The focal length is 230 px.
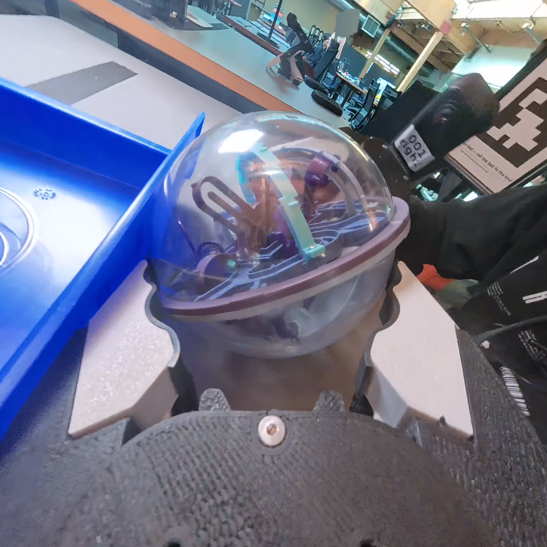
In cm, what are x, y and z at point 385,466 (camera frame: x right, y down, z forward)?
(2.2, 3.8, 4.5)

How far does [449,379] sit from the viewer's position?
65 millimetres

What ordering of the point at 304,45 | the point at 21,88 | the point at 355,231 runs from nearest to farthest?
1. the point at 355,231
2. the point at 21,88
3. the point at 304,45

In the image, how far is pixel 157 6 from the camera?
21.72 inches

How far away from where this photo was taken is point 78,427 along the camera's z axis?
0.177 feet

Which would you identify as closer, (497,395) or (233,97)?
(497,395)

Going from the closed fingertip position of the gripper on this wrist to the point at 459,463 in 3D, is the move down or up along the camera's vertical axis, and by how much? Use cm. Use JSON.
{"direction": "down", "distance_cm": 5.5}

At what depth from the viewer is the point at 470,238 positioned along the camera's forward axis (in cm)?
36.9

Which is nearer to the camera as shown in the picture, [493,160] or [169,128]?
[169,128]

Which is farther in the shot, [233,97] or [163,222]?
[233,97]

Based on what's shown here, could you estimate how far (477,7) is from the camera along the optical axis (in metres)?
4.553

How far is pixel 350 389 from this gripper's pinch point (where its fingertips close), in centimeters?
15.3

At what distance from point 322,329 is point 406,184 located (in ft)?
0.694

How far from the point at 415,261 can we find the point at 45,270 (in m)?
0.497

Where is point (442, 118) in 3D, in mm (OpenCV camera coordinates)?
(143, -131, 193)

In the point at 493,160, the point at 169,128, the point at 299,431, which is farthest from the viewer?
the point at 493,160

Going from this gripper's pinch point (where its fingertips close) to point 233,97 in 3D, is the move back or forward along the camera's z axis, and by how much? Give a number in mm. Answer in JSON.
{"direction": "forward", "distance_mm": 434}

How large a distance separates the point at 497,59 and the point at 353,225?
25.812 feet

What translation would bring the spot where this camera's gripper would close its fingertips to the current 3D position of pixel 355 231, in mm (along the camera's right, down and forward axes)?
(38, -5, -45)

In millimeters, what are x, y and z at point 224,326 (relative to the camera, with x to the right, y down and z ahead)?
(-24, 26, 114)

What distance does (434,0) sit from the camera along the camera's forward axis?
15.028ft

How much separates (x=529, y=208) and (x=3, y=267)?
1.841ft

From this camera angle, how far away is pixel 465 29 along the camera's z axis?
481.9cm

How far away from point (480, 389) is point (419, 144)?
0.240 meters

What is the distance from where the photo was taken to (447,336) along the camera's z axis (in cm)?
7.8

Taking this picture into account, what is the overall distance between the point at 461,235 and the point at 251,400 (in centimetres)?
41.8

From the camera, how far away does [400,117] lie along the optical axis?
1046mm
